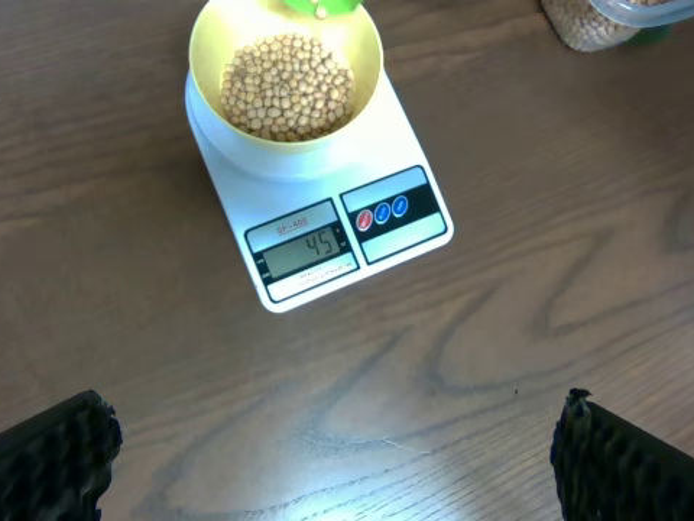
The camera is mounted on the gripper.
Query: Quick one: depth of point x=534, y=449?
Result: approx. 0.343 m
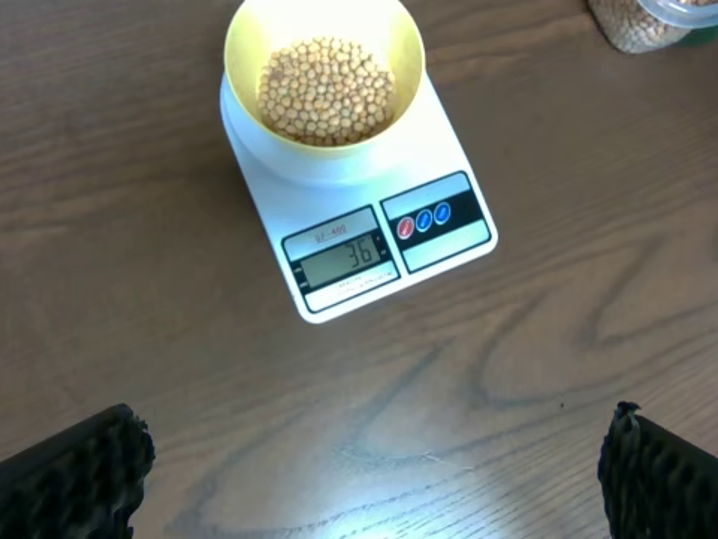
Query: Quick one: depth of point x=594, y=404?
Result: approx. 0.342 m
